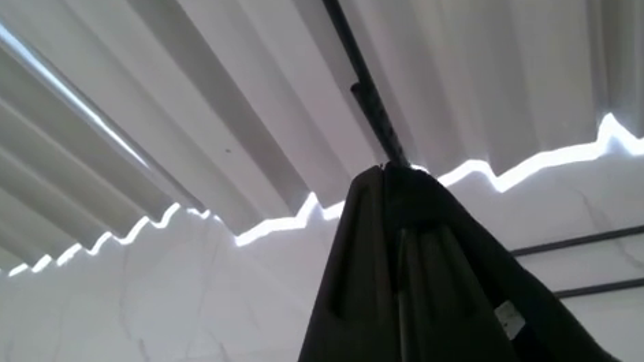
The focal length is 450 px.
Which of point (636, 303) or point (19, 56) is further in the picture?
point (19, 56)

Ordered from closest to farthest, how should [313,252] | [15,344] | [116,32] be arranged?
[116,32] → [313,252] → [15,344]

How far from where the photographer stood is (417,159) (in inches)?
55.17

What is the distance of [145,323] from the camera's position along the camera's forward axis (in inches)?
63.83

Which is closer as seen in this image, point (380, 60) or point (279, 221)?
point (380, 60)

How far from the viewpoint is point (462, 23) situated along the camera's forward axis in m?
1.082

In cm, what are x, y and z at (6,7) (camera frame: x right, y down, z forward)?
(-78.4, -43.2, 115.5)

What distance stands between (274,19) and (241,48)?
0.127m

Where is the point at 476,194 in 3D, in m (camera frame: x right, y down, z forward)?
(0.478, 0.042, 1.344)

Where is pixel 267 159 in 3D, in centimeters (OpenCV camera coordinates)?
(-17.4, -7.0, 146.7)

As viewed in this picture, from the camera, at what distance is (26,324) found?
6.251 ft

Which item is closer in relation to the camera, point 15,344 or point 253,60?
point 253,60

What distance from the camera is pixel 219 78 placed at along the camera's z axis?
1258 mm

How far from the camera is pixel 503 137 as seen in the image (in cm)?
127.4

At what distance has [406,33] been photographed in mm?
1136

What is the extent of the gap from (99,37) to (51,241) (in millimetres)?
1254

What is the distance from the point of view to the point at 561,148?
1.286m

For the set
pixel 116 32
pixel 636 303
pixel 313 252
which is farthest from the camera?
pixel 313 252

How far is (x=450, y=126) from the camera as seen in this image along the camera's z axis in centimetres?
131.7

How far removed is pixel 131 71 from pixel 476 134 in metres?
0.980

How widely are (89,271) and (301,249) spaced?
40.55 inches

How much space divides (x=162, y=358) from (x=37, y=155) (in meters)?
0.855

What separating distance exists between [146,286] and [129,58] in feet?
3.016
